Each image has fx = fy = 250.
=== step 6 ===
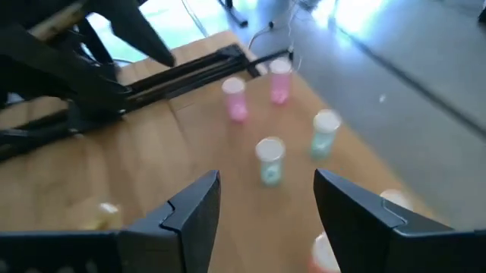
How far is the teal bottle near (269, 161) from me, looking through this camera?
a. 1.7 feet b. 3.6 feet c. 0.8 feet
c.

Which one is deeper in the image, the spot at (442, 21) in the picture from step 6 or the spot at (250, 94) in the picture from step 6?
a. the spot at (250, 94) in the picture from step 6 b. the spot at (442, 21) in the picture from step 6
b.

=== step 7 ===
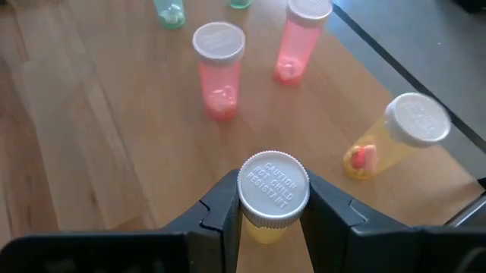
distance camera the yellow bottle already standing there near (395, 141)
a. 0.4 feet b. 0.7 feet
a.

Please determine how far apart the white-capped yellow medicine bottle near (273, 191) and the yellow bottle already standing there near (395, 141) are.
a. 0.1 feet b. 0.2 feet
b.

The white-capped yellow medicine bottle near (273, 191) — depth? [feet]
0.3 feet

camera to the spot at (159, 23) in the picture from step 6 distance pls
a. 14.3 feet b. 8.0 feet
b.

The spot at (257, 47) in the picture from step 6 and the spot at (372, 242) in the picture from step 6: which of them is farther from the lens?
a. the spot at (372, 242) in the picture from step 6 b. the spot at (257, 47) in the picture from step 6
b.

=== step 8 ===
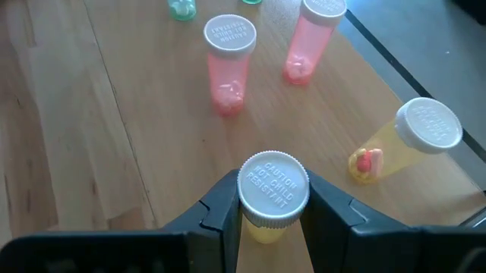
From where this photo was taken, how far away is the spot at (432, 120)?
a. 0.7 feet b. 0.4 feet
b.

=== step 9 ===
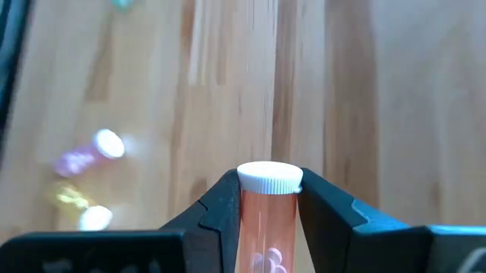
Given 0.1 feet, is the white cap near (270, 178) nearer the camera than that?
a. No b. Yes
a.

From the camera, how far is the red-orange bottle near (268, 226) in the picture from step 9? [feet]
0.3 feet

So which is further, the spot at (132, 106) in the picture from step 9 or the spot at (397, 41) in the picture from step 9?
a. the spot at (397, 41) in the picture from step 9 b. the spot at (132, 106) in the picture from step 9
b.

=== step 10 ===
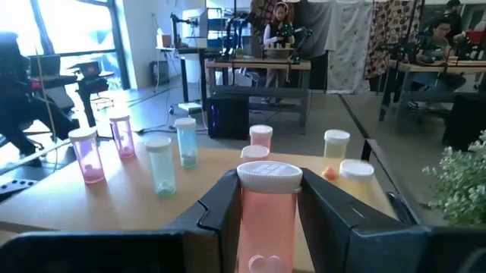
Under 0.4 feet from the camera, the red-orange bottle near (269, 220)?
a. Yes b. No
a.

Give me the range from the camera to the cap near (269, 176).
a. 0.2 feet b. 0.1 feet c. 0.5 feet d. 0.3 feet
d.

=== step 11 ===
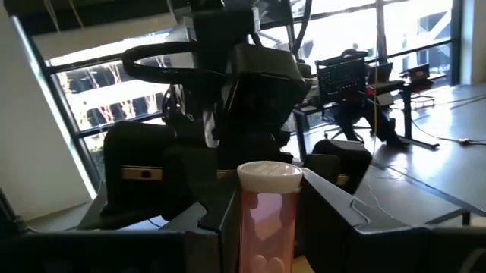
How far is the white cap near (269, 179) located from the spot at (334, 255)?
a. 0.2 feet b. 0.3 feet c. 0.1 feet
c.

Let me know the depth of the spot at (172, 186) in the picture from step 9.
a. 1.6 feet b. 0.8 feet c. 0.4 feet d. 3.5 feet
b.

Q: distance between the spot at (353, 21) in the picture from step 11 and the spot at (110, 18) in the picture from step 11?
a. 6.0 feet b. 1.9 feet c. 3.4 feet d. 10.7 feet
d.

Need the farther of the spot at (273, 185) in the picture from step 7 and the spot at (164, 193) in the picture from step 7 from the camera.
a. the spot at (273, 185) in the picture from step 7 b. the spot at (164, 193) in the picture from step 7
b.

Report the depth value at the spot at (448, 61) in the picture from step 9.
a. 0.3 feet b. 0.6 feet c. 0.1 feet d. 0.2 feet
b.

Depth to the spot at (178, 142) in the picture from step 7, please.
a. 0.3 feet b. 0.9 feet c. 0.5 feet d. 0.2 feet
c.

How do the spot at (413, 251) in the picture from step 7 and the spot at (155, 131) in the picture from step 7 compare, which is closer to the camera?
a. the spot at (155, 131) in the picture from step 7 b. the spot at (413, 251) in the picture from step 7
b.

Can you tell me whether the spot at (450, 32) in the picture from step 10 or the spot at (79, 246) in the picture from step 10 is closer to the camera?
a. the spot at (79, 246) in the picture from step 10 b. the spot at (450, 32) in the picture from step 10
a.

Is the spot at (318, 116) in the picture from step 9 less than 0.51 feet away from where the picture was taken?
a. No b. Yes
a.

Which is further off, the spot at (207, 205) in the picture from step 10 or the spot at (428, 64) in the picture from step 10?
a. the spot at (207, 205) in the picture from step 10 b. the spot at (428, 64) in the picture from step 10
b.

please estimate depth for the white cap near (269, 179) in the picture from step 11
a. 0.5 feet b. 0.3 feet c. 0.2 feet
b.

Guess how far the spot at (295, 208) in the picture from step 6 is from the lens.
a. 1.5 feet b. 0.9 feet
b.

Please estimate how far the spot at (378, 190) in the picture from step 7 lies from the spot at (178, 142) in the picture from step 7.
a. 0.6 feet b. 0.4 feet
b.

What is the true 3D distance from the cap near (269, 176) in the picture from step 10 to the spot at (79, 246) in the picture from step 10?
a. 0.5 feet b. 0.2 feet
b.

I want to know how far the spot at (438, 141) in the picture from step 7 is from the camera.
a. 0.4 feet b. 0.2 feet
a.

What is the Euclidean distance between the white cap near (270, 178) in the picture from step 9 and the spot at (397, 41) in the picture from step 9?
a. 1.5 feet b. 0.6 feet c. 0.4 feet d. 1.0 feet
b.

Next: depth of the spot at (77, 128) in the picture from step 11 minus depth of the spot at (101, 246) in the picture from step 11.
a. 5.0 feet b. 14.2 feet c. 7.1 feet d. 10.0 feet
d.

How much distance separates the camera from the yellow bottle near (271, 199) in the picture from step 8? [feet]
0.3 feet

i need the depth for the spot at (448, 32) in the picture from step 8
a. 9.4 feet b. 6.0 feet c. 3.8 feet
b.

